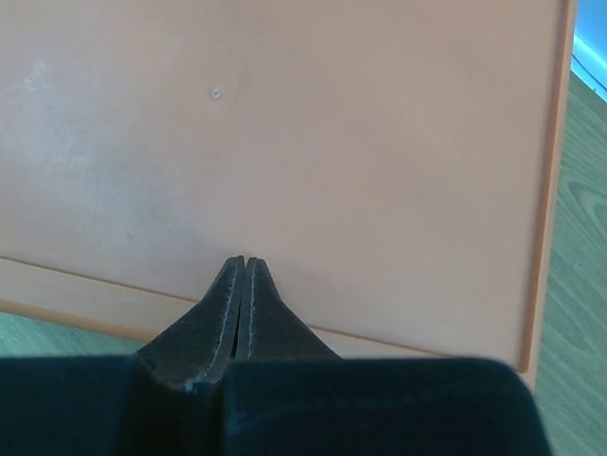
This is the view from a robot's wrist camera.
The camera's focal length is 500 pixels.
Depth comparison between the surface at (409, 24) and the surface at (574, 410): which is farther? The farther one is the surface at (574, 410).
The surface at (102, 119) is less than 40 centimeters from camera, true? True or false? true
Between the surface at (102, 119) and the surface at (175, 31), how far is it? roughly 3.7 centimeters
How much is the distance from the surface at (468, 189) to the surface at (574, 410)? I get 22.4 centimeters.
i need the depth for the surface at (320, 217) Maybe 15.7 centimeters.
Compute the norm of the vector from the surface at (320, 217) to the surface at (211, 194). About 3.4 centimeters, straight-line.
